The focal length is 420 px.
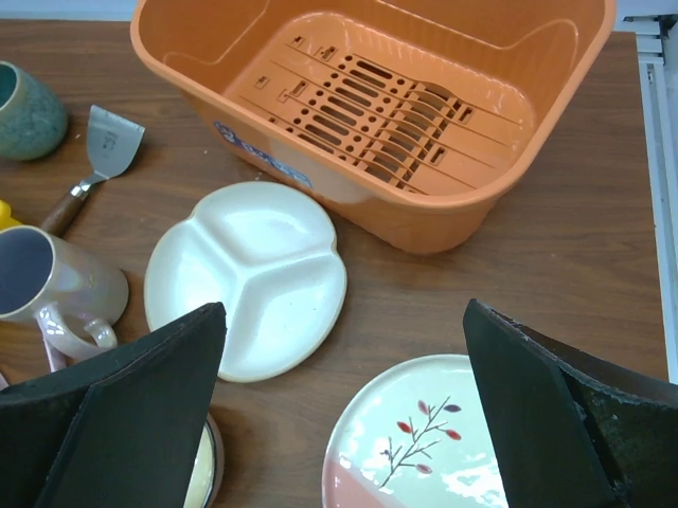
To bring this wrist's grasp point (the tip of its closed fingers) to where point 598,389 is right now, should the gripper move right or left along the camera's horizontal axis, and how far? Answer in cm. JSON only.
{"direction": "right", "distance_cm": 4.5}

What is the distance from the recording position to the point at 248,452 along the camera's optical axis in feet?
1.318

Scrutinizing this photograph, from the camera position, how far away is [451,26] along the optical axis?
46.8 cm

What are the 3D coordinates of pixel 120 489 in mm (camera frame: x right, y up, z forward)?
(-45, -45, 82)

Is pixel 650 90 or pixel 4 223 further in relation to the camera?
pixel 650 90

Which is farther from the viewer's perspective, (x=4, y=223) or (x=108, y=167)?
(x=108, y=167)

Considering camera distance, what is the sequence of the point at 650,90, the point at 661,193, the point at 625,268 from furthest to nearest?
the point at 650,90 → the point at 661,193 → the point at 625,268

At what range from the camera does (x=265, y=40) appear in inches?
20.82

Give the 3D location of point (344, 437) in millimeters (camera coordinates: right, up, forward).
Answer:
(-2, -150, 352)

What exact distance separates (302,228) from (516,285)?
232mm

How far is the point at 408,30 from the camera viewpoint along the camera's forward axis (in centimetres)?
50.4

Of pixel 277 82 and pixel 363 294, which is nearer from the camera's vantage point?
pixel 363 294

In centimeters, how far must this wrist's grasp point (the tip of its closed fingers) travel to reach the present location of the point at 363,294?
29.3

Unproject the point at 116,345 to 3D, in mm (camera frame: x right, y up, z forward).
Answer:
(-239, -88, 427)

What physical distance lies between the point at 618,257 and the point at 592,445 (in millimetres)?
430

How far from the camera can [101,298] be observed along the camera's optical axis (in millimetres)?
423

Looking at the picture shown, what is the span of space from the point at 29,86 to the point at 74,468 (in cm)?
59.6

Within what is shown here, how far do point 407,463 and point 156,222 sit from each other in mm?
385

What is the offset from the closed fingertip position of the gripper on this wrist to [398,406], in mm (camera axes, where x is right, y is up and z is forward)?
(45, -106, 204)

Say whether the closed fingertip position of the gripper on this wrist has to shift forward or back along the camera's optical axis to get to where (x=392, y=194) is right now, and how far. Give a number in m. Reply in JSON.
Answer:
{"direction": "forward", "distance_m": 0.142}

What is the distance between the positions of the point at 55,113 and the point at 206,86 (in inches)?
8.36

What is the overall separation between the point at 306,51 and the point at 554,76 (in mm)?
298

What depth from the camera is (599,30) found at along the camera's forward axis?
0.318 m

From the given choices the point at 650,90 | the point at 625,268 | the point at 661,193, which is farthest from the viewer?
the point at 650,90

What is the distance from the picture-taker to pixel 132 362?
0.294 ft

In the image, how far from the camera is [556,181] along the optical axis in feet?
1.519

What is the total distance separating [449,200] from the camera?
0.926 feet
